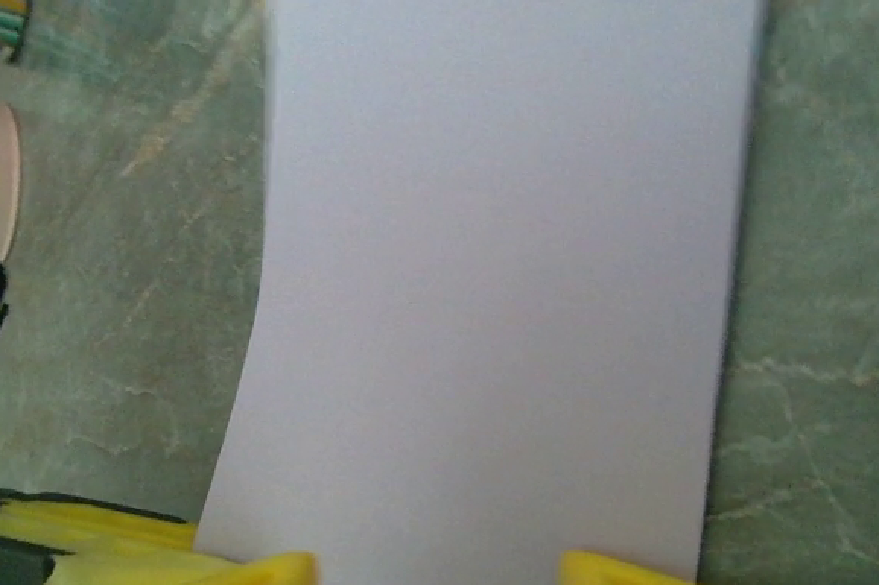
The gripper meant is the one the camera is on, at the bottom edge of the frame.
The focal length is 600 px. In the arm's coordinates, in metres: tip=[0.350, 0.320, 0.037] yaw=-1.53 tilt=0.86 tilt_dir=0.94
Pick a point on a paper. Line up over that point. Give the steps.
Paper: pixel (479, 383)
Going straight down, the gripper lands at: (495, 558)
Offset right in the picture ≈ -0.005 m
Offset up in the picture ≈ 0.031 m
Picture right, in the arm's axes = (cos(yaw), sin(yaw)) = (cos(-1.53), sin(-1.53)) = (0.041, -0.999)
Picture up, in the arm's axes = (-sin(yaw), cos(yaw)) = (0.999, 0.041)
Move = offset right × picture right + offset up × picture up = -0.005 × (0.041, -0.999) + 0.031 × (0.999, 0.041) = (0.031, 0.006) m
Goal = tip + move = (0.350, 0.320) + (0.031, 0.006) = (0.381, 0.326) m
Distance to move = √(0.031² + 0.006²) = 0.032 m
Already lined up (within 0.02 m)? 0.032 ≥ 0.02, so no
